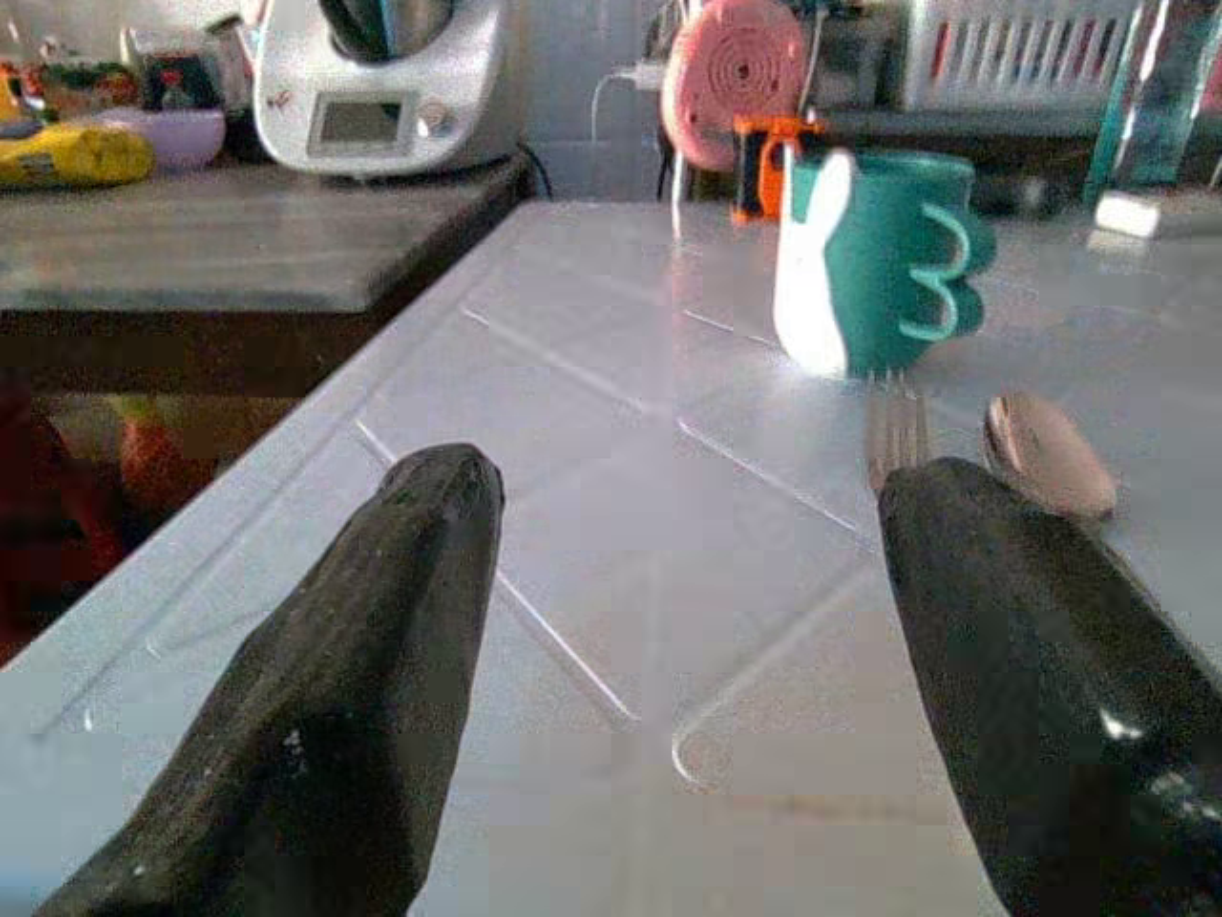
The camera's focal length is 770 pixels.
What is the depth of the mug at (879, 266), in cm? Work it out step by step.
Actual span: about 9.1 cm
Edges: (777, 261), (981, 271)
Span in the image = sqrt((981 - 777)^2 + (271 - 261)^2) = 204 px
Depth = focal length * actual span / span in the image = 770 * 9.1 / 204 = 34.3 cm
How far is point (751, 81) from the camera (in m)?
0.710
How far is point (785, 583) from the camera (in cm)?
22.9
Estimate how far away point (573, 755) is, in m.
0.175
